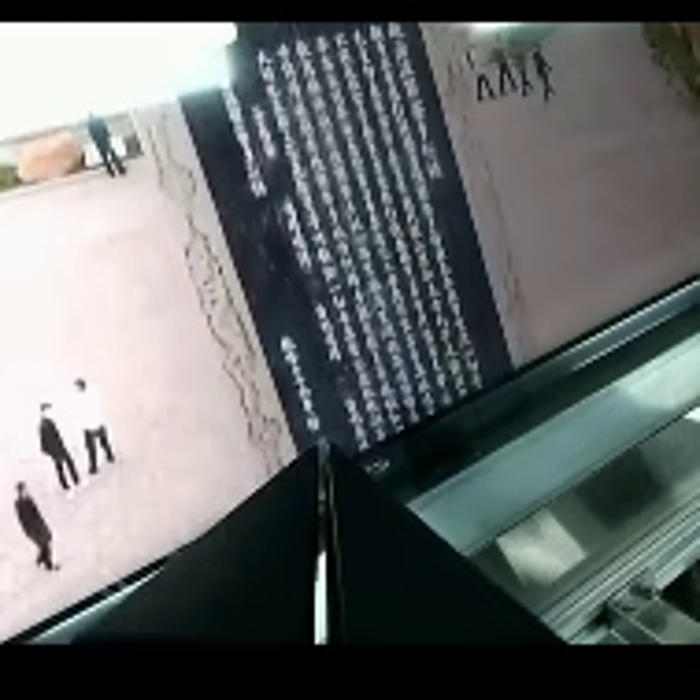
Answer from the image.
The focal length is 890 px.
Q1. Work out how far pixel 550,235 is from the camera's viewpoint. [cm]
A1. 45.2

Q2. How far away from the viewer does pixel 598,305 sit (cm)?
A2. 46.9

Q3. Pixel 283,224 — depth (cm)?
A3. 36.5

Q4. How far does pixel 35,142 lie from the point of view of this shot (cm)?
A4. 31.0

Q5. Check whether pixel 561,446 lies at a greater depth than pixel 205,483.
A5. yes

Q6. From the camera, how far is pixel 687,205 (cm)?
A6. 50.8

